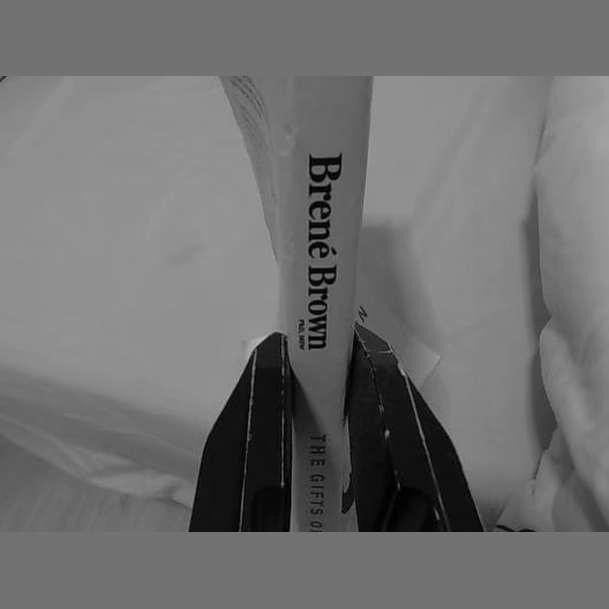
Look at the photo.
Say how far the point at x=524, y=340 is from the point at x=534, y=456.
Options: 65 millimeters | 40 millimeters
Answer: 65 millimeters
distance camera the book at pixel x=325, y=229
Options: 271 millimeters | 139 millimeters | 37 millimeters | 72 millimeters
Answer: 72 millimeters
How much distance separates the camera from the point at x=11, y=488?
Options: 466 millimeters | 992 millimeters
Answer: 992 millimeters
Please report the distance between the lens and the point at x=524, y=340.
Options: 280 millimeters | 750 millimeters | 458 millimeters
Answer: 280 millimeters
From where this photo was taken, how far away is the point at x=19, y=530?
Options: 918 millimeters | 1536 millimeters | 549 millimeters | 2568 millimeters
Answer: 918 millimeters
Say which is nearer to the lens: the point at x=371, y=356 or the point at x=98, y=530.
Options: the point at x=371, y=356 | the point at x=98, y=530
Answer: the point at x=371, y=356
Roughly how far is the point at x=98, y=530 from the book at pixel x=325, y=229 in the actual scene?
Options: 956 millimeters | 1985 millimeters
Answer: 956 millimeters
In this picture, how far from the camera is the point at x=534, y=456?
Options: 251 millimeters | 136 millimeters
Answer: 251 millimeters
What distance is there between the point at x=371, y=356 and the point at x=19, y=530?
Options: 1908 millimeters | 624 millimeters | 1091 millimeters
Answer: 1091 millimeters
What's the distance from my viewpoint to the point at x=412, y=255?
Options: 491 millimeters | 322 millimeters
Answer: 322 millimeters
